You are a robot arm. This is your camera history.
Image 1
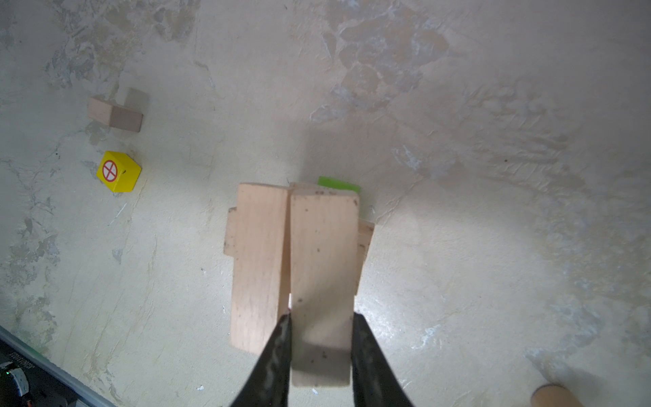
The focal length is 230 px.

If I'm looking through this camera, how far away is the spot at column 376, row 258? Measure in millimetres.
193 mm
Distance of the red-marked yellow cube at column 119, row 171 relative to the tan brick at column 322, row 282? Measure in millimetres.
257 mm
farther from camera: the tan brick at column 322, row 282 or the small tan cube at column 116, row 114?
the small tan cube
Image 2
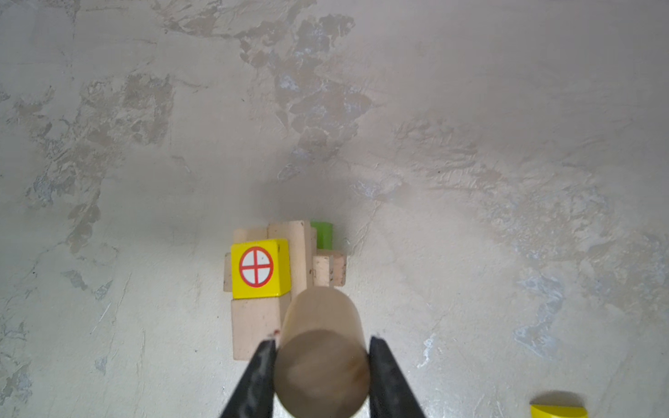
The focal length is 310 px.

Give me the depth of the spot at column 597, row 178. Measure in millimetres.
253 mm
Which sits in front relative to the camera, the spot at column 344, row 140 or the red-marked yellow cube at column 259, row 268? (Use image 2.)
the red-marked yellow cube at column 259, row 268
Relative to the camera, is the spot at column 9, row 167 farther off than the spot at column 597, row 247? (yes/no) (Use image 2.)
yes
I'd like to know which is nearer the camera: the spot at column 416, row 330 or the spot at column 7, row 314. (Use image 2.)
the spot at column 416, row 330
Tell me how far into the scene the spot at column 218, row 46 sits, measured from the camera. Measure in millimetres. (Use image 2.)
334 mm
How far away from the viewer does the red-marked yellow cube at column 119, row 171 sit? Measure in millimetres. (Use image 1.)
231 mm
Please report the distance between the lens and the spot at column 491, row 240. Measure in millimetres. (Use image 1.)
172 mm
